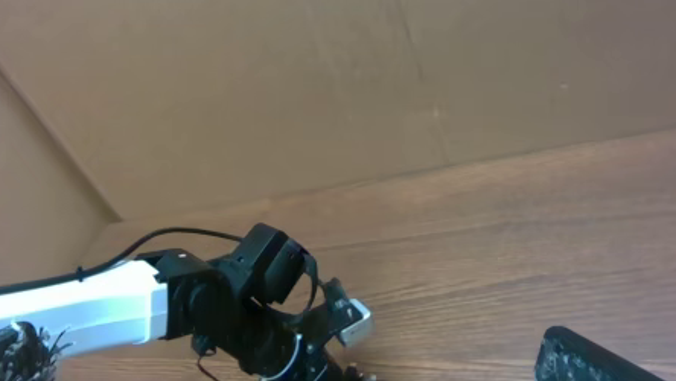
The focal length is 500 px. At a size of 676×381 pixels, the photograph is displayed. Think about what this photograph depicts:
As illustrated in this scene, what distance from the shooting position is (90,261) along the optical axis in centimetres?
113.7

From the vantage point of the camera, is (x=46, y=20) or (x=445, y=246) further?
(x=46, y=20)

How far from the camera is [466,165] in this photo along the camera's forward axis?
87.9 centimetres

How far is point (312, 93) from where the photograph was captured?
0.858m

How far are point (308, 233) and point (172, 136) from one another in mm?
357

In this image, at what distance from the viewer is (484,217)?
2.537 ft

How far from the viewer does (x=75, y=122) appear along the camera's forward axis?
3.410 ft

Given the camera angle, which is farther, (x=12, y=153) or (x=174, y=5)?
(x=12, y=153)

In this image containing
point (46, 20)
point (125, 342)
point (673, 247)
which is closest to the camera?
point (125, 342)

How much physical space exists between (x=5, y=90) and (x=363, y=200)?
0.847 m

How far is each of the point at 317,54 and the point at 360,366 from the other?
481 mm

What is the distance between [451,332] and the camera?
0.646m

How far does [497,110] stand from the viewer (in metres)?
0.808

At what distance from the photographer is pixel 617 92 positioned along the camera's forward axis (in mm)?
748

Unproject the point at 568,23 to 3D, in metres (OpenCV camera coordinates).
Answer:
(0.318, -0.231, 0.697)

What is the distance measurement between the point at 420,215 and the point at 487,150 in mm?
165

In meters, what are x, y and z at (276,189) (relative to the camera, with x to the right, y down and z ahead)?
(-0.130, -0.002, 1.029)

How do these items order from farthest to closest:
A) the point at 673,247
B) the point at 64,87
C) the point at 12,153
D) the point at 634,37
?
1. the point at 12,153
2. the point at 64,87
3. the point at 634,37
4. the point at 673,247

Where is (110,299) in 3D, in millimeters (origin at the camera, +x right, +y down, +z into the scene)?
(-178, 85, 375)

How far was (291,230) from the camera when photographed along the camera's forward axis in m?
0.928

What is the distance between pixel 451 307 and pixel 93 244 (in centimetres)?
91.3

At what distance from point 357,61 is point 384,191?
0.245 m
